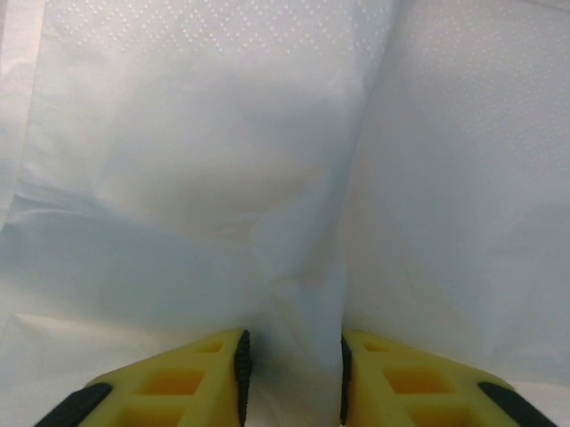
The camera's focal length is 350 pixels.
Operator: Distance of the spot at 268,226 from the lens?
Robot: 8.1 cm.
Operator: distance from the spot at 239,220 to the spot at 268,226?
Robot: 0.7 cm.
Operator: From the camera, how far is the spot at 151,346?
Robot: 8.2 cm.
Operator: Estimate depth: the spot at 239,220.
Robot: 8.2 cm.
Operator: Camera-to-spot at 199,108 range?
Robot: 8.1 cm.
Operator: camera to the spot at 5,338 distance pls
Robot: 8.4 cm.
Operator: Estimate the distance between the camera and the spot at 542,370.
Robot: 7.6 cm.
